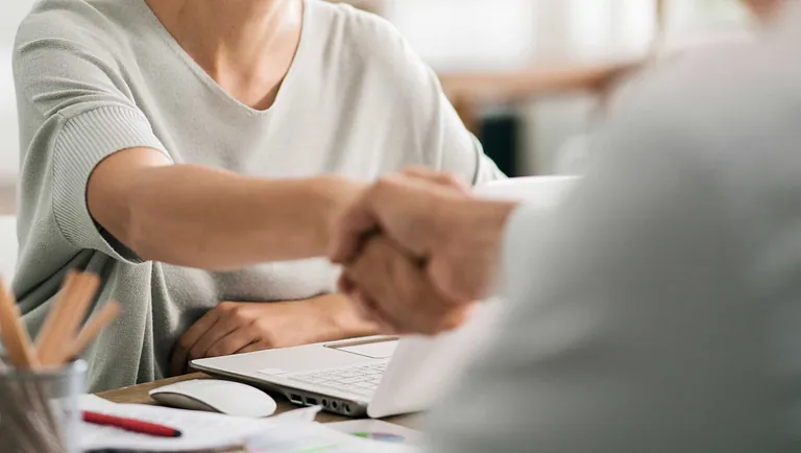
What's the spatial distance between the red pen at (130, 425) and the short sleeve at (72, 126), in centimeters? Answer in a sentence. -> Between the red pen at (130, 425) and the short sleeve at (72, 126), the distance is 41 centimetres.
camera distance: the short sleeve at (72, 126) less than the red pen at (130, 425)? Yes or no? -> No
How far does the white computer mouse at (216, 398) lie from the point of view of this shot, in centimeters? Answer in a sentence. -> The camera is separated from the white computer mouse at (216, 398) by 127 centimetres.
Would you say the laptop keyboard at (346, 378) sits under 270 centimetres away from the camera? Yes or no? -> Yes
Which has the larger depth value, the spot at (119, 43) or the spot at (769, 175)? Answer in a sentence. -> For the spot at (119, 43) versus the spot at (769, 175), the deeper object is the spot at (119, 43).
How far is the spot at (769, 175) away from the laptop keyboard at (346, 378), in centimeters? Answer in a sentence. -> The actual distance between the spot at (769, 175) and the laptop keyboard at (346, 378) is close to 60 centimetres.
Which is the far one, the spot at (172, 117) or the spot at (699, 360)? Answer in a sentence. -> In terms of distance to the camera, between the spot at (172, 117) and the spot at (699, 360) the larger belongs to the spot at (172, 117).
